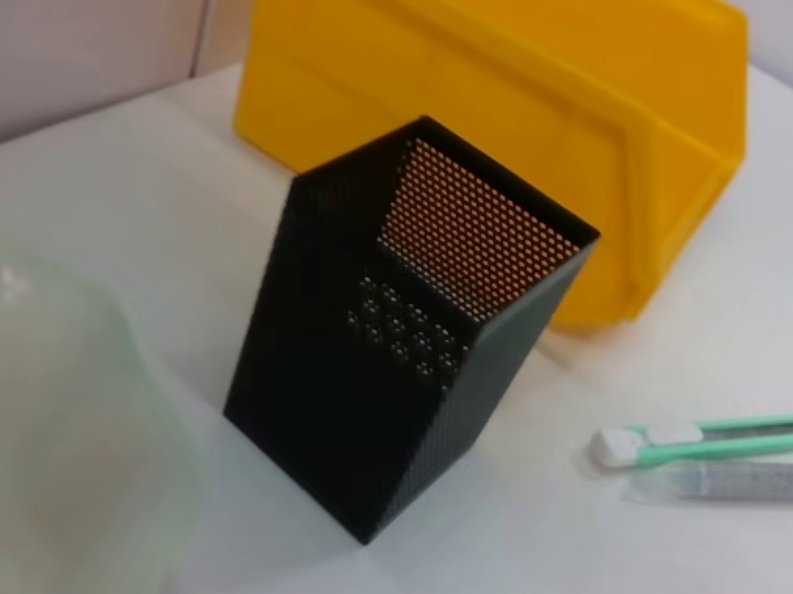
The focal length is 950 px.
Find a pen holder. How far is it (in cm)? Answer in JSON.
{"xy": [350, 345], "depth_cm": 29.0}
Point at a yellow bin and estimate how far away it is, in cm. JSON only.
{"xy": [610, 126], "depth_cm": 35.3}
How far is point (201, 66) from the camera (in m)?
0.507
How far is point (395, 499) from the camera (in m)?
0.311
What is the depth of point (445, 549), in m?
0.332
